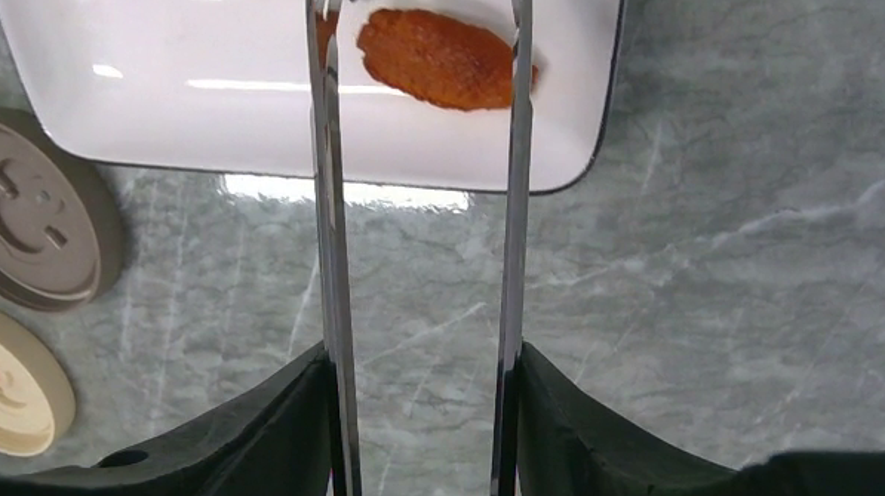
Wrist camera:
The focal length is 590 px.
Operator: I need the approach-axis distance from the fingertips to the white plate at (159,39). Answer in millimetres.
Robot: 156
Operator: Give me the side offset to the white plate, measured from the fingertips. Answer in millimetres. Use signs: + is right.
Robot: -118
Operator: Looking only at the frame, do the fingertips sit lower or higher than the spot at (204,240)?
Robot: lower
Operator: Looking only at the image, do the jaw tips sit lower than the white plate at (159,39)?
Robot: yes
